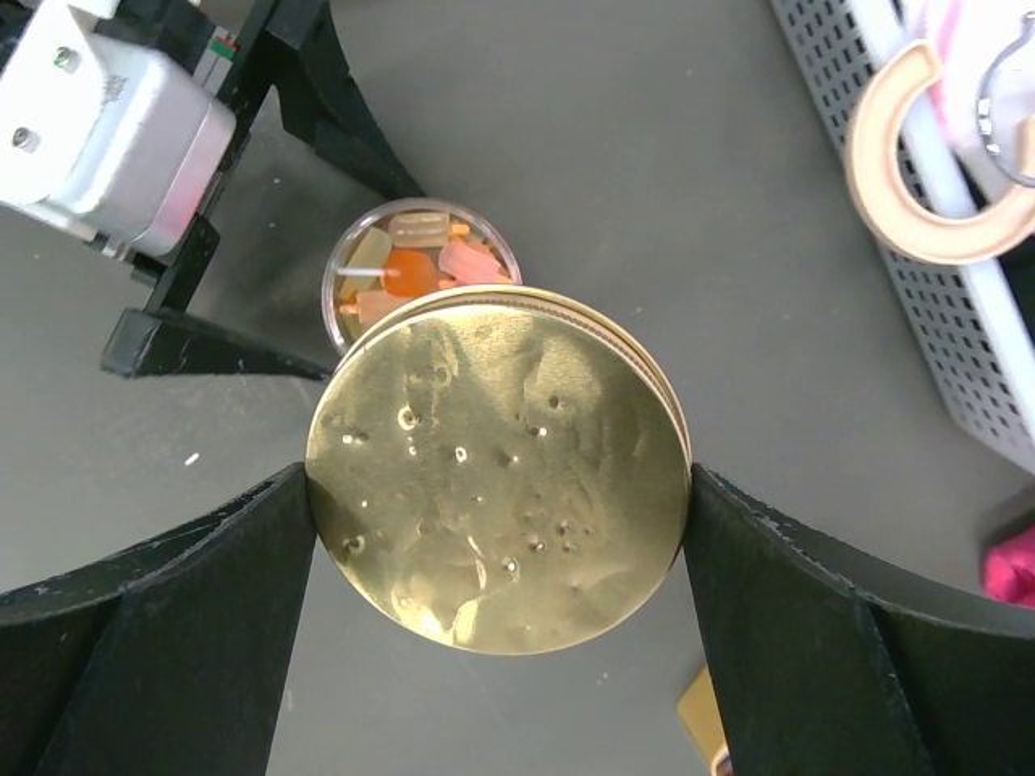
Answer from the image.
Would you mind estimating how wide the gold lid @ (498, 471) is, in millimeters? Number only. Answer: 80
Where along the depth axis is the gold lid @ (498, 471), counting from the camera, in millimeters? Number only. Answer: 130
